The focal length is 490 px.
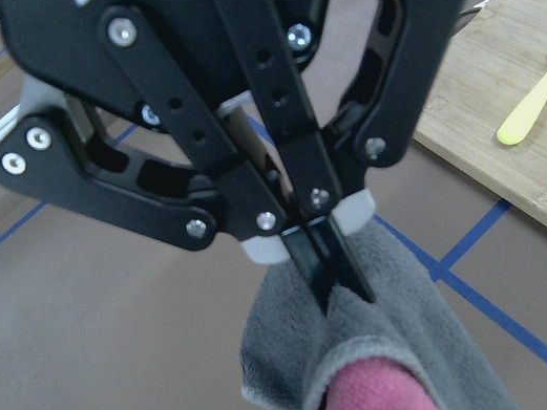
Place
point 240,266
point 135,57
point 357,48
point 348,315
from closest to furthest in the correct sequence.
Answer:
point 135,57
point 348,315
point 240,266
point 357,48

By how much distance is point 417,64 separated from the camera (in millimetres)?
107

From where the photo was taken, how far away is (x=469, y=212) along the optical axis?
0.412m

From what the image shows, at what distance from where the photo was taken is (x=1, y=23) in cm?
9.3

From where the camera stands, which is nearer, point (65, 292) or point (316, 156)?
point (316, 156)

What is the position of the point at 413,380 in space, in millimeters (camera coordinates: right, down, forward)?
(33, 42, 115)

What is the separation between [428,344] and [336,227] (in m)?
0.059

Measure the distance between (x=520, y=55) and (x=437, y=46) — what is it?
41.8cm

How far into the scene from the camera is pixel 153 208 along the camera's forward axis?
0.120 metres

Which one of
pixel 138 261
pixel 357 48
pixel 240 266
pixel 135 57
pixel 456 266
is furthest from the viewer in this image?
pixel 357 48

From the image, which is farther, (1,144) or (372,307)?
(372,307)

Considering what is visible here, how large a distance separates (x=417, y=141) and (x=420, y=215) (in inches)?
3.18

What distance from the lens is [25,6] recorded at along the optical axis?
0.302ft

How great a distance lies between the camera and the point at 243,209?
12.2 cm

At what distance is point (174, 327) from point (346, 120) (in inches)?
14.56

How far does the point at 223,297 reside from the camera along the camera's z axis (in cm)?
44.6

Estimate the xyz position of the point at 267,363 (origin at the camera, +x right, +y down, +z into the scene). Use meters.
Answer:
(-0.003, 0.066, 0.201)

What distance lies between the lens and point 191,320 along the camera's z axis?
0.444 metres

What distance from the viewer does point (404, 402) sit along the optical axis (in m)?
0.107

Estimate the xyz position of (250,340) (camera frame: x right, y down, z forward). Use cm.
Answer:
(-1.0, 5.8, 20.6)

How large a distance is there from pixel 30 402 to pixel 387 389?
17.97 inches

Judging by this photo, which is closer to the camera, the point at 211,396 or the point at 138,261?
the point at 211,396
